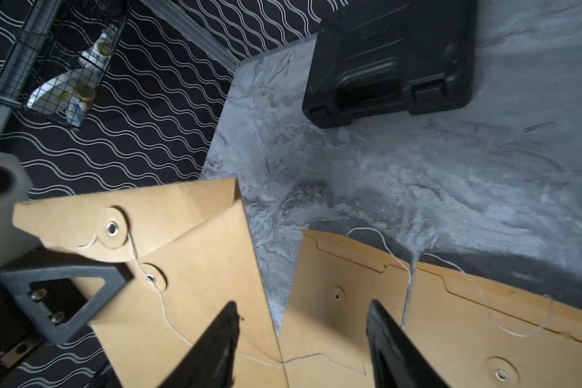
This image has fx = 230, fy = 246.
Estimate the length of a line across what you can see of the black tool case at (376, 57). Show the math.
Actual span ≈ 23.8 cm
Opposite edges: (313, 57), (473, 57)
Span in the image = 473 - 313 = 160 px
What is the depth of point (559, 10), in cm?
25.9
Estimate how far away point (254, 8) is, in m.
0.557
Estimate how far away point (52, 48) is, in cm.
48.0
